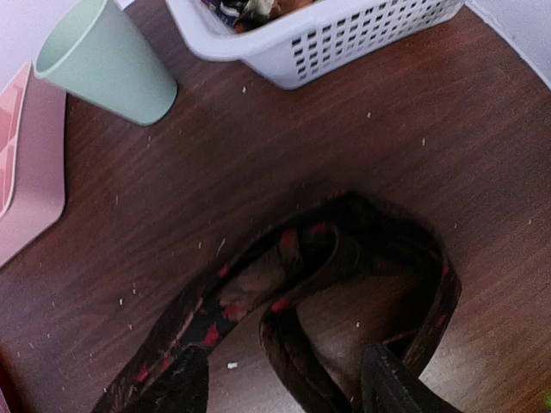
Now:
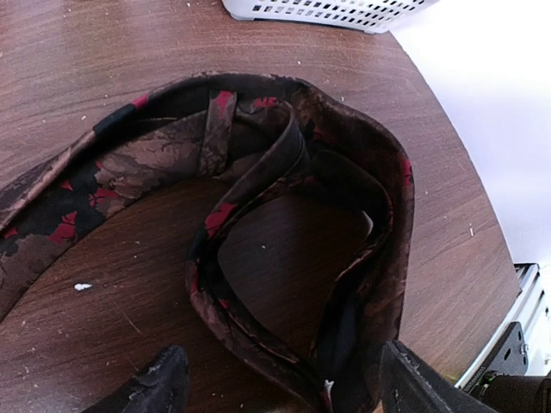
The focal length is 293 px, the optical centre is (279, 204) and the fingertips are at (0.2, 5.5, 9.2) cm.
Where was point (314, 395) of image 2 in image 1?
out of view
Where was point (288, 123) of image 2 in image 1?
[336, 243]
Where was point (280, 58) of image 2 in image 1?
[348, 119]
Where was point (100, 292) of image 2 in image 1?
[244, 367]
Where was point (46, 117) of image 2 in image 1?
[173, 249]
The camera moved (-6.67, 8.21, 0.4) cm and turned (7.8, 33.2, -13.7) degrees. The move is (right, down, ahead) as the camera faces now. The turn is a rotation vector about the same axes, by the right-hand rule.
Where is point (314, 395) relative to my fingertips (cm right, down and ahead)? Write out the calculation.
Same point in image 1: out of view, so can't triangulate
Depth ≈ 12.5 cm
Right of the camera ≈ 1.8 cm
Down from the camera ≈ 9.6 cm
Offset = (right, down, depth) - fingertips = (1.8, 9.6, 12.5) - (0.2, 5.5, 9.2) = (1.6, 4.1, 3.3) cm
Would the fingertips close on that exact spot? no
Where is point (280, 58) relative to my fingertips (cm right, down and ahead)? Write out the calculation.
Same point in image 1: (348, 119)
Lens distortion: too large to triangulate
Depth ≈ 21.9 cm
Right of the camera ≈ 0.1 cm
Down from the camera ≈ -11.9 cm
Offset = (right, down, depth) - fingertips = (0.1, -11.9, 21.9) - (0.2, 5.5, 9.2) = (-0.1, -17.4, 12.7) cm
Would the fingertips close on that exact spot? no
